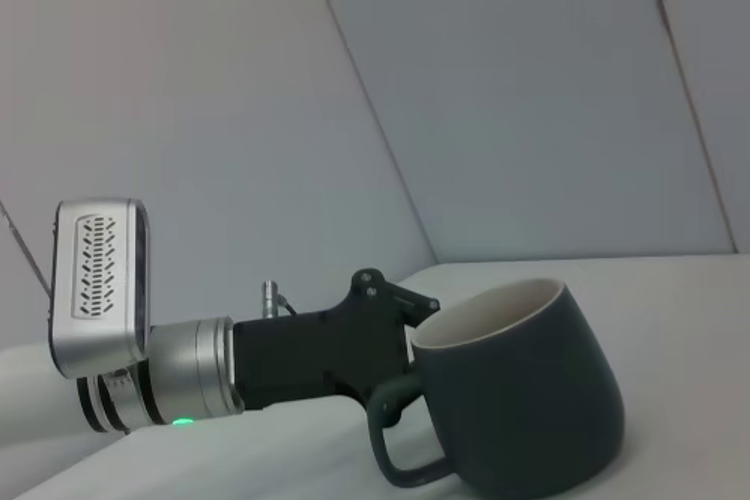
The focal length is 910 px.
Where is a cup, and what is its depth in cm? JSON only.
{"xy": [514, 376], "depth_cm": 43.1}
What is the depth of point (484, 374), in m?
0.43
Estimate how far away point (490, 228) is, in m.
0.88
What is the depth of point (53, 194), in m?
0.81
